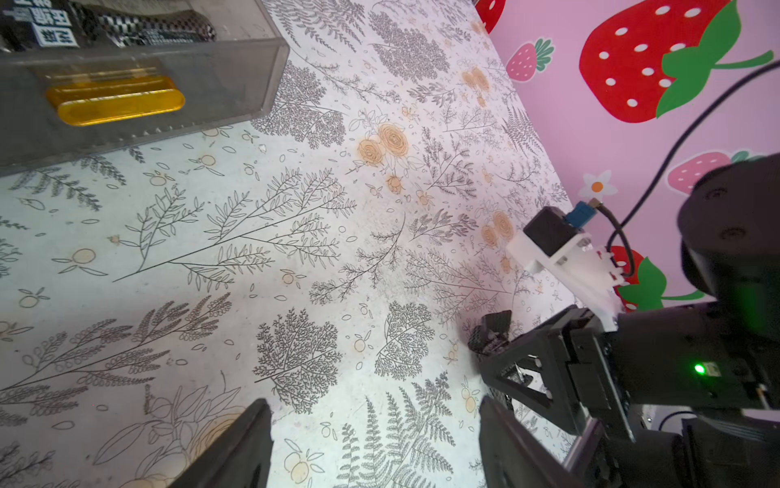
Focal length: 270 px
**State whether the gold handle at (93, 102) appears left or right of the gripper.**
Left.

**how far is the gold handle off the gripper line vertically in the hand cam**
Up 90 mm.

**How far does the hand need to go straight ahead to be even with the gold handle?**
89 mm.

